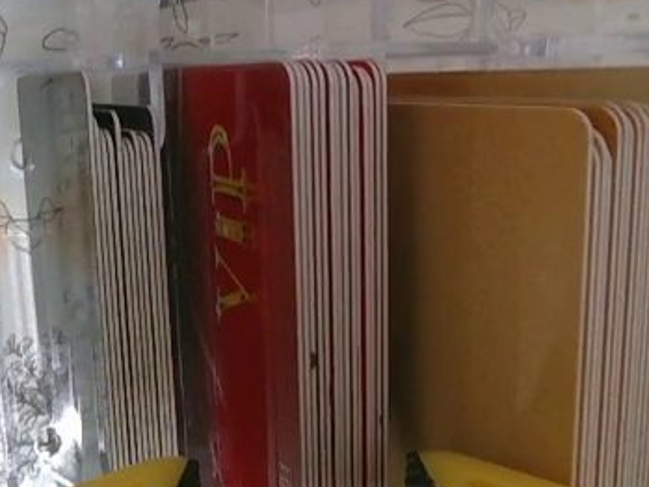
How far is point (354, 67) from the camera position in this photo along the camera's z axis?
83 millimetres

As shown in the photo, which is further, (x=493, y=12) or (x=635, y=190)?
(x=493, y=12)

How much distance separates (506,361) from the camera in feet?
0.292

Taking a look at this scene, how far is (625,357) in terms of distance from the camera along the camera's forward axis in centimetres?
8.6

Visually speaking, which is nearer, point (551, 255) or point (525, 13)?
point (551, 255)

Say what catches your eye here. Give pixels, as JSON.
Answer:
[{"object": "holder", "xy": [476, 62]}]

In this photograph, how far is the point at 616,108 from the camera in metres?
0.079

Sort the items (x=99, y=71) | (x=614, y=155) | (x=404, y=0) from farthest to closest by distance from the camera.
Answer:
1. (x=404, y=0)
2. (x=99, y=71)
3. (x=614, y=155)

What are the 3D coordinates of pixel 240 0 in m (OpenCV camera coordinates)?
(-0.018, -0.053, 0.155)

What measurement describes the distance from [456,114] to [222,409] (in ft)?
0.179

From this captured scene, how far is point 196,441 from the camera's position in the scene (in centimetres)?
11.8

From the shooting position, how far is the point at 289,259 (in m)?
0.086

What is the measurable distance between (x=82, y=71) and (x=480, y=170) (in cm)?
9.4

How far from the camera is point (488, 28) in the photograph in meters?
0.179

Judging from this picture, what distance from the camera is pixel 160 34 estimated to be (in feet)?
0.494

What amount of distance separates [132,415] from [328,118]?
0.057m

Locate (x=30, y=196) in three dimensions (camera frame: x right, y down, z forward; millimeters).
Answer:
(-61, -10, 148)

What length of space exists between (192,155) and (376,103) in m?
0.033
